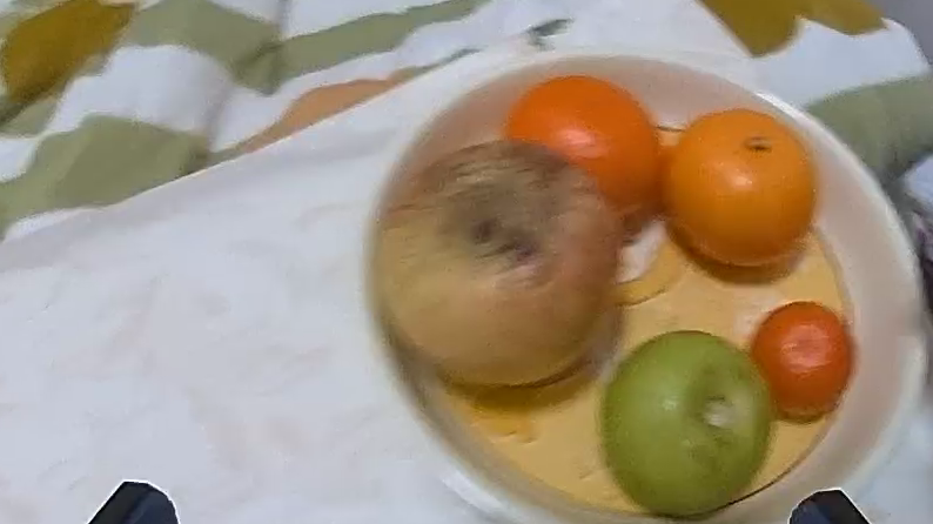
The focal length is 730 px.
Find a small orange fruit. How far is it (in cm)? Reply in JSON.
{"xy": [742, 177], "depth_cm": 22.9}
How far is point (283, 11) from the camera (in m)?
0.626
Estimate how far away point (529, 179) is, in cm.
19.8
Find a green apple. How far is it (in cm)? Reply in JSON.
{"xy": [690, 405], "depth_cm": 18.4}
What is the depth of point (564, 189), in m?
0.195
